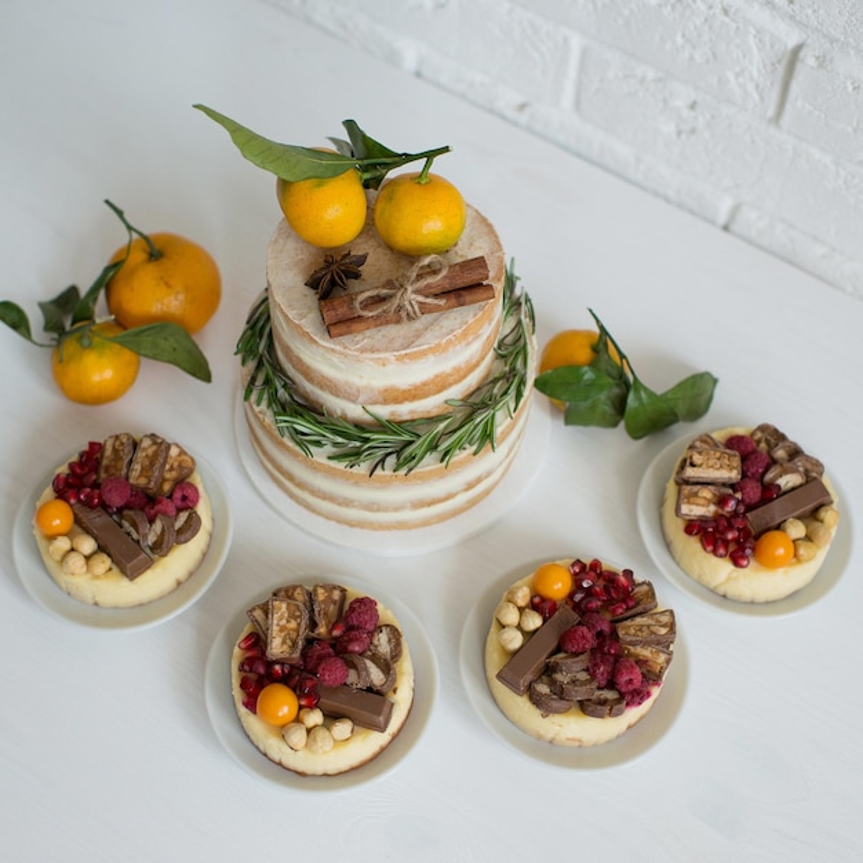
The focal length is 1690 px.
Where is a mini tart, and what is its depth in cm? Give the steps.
Location: (575, 716)
Opposite edges: (488, 684), (667, 665)
Span in the image = sqrt((667 - 488)^2 + (684 - 665)^2) = 180 px
True span ≈ 9.5 cm
Depth = focal length * true span / span in the image = 1690 * 9.5 / 180 = 89.2 cm
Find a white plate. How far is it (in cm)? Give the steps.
Location: (408, 536)
Opposite edges: (270, 506), (527, 487)
Span in the image = sqrt((527 - 270)^2 + (506 - 487)^2) = 258 px
True span ≈ 14.9 cm
Depth = focal length * true span / span in the image = 1690 * 14.9 / 258 = 97.6 cm
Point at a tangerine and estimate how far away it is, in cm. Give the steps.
Location: (164, 283)
Opposite edges: (108, 283), (221, 284)
Span in the image = sqrt((221 - 108)^2 + (284 - 283)^2) = 113 px
True span ≈ 6.8 cm
Depth = focal length * true span / span in the image = 1690 * 6.8 / 113 = 101.7 cm
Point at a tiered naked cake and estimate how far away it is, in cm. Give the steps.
Location: (389, 375)
Opposite edges: (298, 502), (491, 226)
Span in the image = sqrt((491 - 298)^2 + (502 - 226)^2) = 337 px
True span ≈ 18.0 cm
Depth = focal length * true span / span in the image = 1690 * 18.0 / 337 = 90.3 cm
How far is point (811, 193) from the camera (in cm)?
106.4
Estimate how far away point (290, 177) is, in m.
0.846
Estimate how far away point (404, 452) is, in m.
0.901
